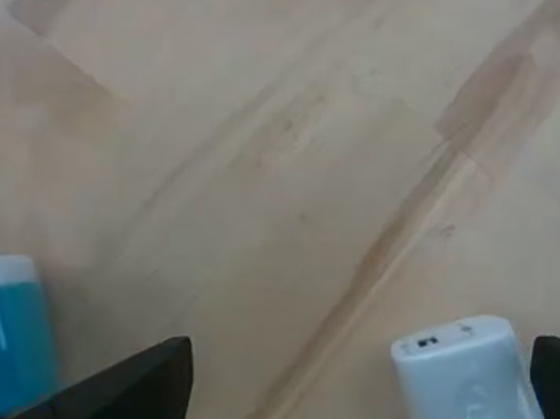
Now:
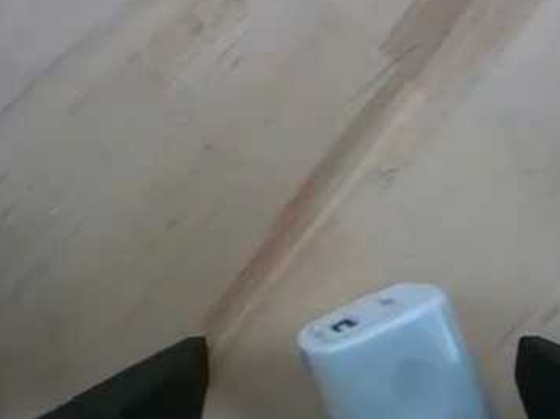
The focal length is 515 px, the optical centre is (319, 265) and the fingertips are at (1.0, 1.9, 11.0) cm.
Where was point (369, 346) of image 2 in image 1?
[445, 359]
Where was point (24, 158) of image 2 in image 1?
[165, 234]
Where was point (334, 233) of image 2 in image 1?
[403, 280]
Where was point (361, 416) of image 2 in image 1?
[432, 416]
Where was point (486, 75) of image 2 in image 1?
[530, 141]
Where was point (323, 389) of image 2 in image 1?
[405, 392]
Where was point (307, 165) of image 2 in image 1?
[377, 227]
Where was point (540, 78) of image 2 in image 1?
out of view
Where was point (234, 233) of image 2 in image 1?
[324, 280]
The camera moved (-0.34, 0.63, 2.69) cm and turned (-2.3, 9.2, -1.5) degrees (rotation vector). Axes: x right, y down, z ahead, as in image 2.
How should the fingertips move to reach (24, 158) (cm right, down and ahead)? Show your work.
Match in image 1: (165, 234)
Lens distortion: small
With the camera's turn undone = (165, 234) rotated by (2.3, -9.2, 1.5) degrees = (70, 205)
Disparity in y = 205 − 158 = 47 px
Pixels from centre = 205 − 265 = -60 px
Depth = (focal length × move down − pixels from centre × move ahead) ÷ disparity = (515 × 0.63 − (-60) × 2.69) ÷ 47 = (324.45 − (-161.4)) ÷ 47 = 485.85 ÷ 47 = 10.3 cm
Right of the camera = (x − centre x) × depth ÷ focal length = (24 − 319) × 10.3 ÷ 515 = -5.9 cm
Down from the camera = (y − centre y) × depth ÷ focal length = (158 − 265) × 10.3 ÷ 515 = -2.1 cm
From the fingertips = (right, down, depth) − fingertips = (-5.9, -2.1, 10.3) − (1.0, 1.9, 11.0) = (-6.9, -4.0, -0.7) cm
Between the fingers? no
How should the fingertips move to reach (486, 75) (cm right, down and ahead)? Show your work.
Match in image 1: (530, 141)
Lens distortion: small
With the camera's turn undone = (530, 141) rotated by (2.3, -9.2, 1.5) degrees = (443, 130)
Disparity in y = 130 − 75 = 55 px
Pixels from centre = 130 − 265 = -135 px
Depth = (focal length × move down − pixels from centre × move ahead) ÷ disparity = (515 × 0.63 − (-135) × 2.69) ÷ 55 = (324.45 − (-363.15)) ÷ 55 = 687.6 ÷ 55 = 12.5 cm
Right of the camera = (x − centre x) × depth ÷ focal length = (486 − 319) × 12.5 ÷ 515 = 4.1 cm
Down from the camera = (y − centre y) × depth ÷ focal length = (75 − 265) × 12.5 ÷ 515 = -4.6 cm
From the fingertips = (right, down, depth) − fingertips = (4.1, -4.6, 12.5) − (1.0, 1.9, 11.0) = (3.1, -6.5, 1.5) cm
Between the fingers? no
